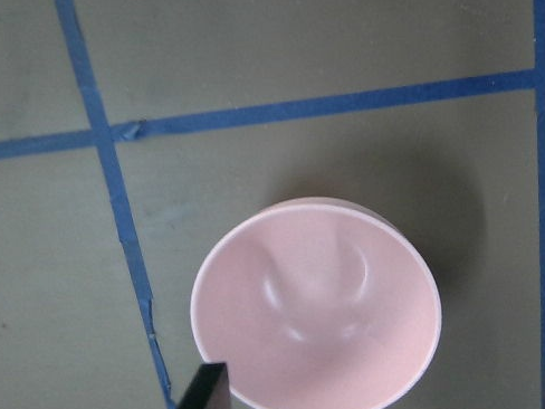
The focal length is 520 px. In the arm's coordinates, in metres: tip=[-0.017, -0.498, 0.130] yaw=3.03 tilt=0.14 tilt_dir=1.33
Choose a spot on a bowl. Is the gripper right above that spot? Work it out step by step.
Bowl: at (316, 301)
Going straight down, the gripper lands at: (373, 243)
Error right in the image ≈ -0.033 m
Error up in the image ≈ -0.042 m
Image right, in the arm's axes = (cos(yaw), sin(yaw)) = (cos(3.03), sin(3.03)) = (-0.994, 0.111)
Image up, in the arm's axes = (-sin(yaw), cos(yaw)) = (-0.111, -0.994)
Move = error right × image right + error up × image up = -0.033 × (-0.994, 0.111) + (-0.042) × (-0.111, -0.994) = (0.037, 0.038) m
Target = tip + move = (-0.017, -0.498) + (0.037, 0.038) = (0.020, -0.460) m
Distance to move = √(0.037² + 0.038²) = 0.053 m
Lined up (within 0.02 m)? 0.053 ≥ 0.02, so no
